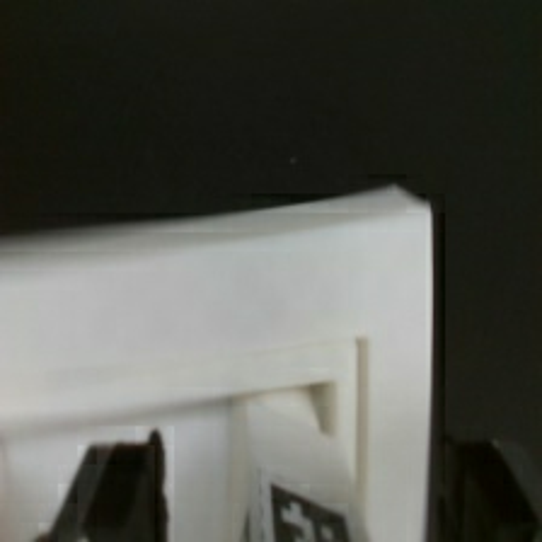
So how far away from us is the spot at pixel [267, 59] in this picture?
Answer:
approximately 5.3 in
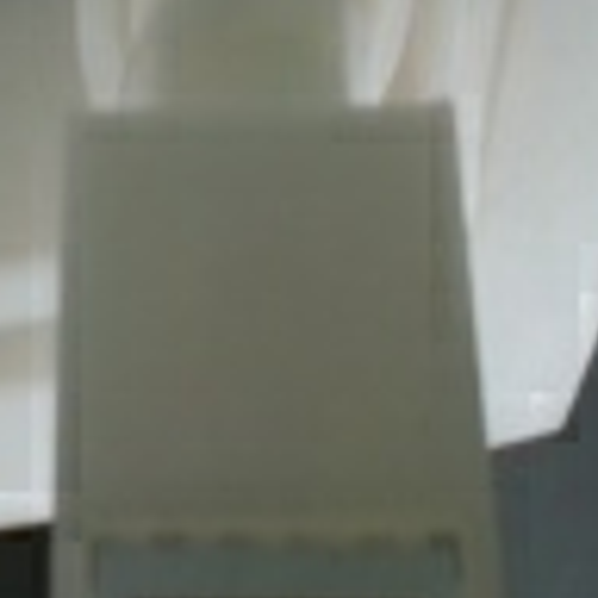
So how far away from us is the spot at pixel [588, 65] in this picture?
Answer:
approximately 4.2 in
